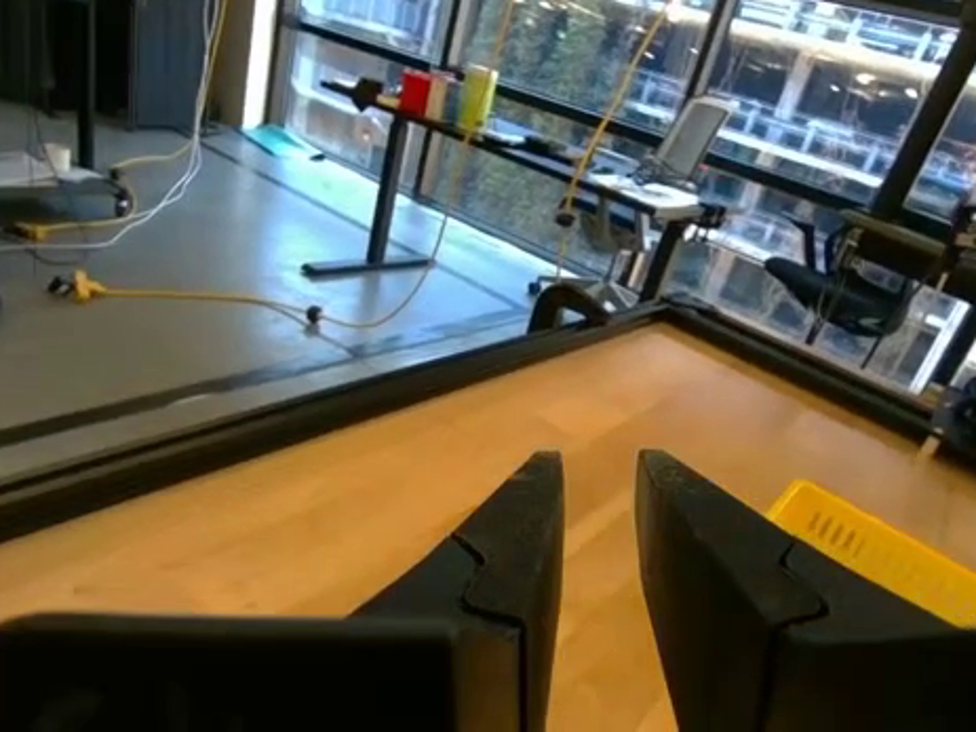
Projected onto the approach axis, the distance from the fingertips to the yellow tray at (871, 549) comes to 231 mm.
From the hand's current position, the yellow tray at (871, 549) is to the right.
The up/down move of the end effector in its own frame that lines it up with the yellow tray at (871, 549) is 179 mm down.
